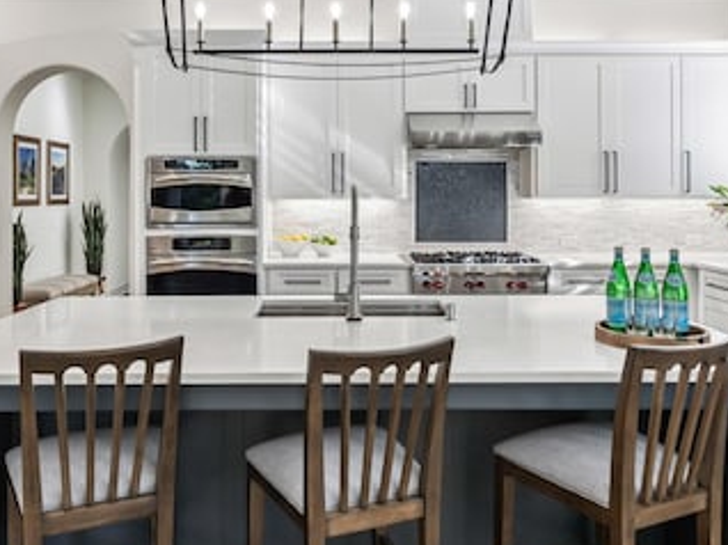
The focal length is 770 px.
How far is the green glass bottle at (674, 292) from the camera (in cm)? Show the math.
Opposite edges: (675, 248), (675, 335)
Physical size ≈ 25.9 cm
Size in the image = 335 - 248 = 87 px
Depth = focal length · physical size / size in the image = 770 · 25.9 / 87 = 229.2 cm
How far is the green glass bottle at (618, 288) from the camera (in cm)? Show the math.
Opposite edges: (620, 246), (617, 331)
Physical size ≈ 27.0 cm
Size in the image = √((620 - 617)² + (331 - 246)²) = 85 px
Depth = focal length · physical size / size in the image = 770 · 27.0 / 85 = 244.6 cm
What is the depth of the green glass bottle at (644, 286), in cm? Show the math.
Opposite edges: (646, 247), (646, 332)
Physical size ≈ 26.3 cm
Size in the image = 332 - 247 = 85 px
Depth = focal length · physical size / size in the image = 770 · 26.3 / 85 = 238.2 cm
